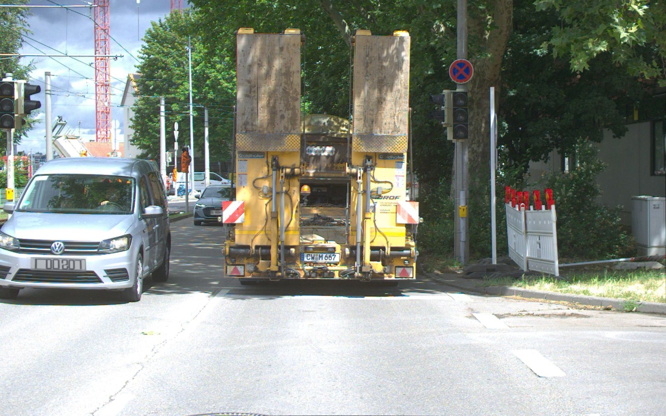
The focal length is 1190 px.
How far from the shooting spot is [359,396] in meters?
8.52

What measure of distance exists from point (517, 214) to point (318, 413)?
1325 centimetres

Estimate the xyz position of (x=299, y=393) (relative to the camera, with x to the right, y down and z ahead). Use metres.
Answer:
(-0.22, 1.36, 8.56)

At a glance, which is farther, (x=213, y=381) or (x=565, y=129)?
(x=565, y=129)

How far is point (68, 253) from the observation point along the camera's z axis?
14.4 m

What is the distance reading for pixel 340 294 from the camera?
15833 millimetres

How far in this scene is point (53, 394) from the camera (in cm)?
834

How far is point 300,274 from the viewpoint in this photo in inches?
607

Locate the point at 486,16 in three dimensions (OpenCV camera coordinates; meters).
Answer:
(3.11, -3.72, 23.68)

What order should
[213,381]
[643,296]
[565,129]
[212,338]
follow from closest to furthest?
[213,381] < [212,338] < [643,296] < [565,129]

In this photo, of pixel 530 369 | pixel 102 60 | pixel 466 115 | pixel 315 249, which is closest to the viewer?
pixel 530 369

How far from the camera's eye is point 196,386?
28.8ft

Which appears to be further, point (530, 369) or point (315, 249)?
point (315, 249)

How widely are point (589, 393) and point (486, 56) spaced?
13.0m

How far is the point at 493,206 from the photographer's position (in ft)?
70.7

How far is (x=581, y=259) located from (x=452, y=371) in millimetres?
11505

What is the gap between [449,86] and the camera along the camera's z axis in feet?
79.8

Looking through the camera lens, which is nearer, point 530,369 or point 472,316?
point 530,369

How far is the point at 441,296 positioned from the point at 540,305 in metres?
1.55

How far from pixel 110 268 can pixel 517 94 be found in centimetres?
1254

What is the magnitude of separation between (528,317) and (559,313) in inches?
23.2

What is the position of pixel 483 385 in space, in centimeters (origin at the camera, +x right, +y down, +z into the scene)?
(114, 135, 887)

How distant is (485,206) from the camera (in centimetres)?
2188
